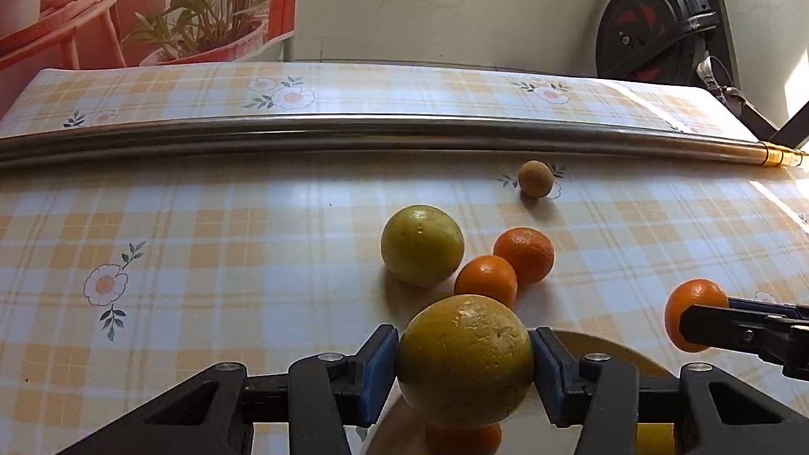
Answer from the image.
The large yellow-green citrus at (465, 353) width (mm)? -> My estimate is 38 mm.
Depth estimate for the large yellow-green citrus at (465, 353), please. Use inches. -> 4.7 in from the camera.
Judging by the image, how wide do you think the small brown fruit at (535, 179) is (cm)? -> Roughly 3.0 cm.
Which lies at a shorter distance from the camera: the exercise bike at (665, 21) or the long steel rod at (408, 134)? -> The long steel rod is in front.
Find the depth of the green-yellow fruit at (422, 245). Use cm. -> Depth: 25.1 cm.
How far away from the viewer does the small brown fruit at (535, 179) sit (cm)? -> That's 34.4 cm.
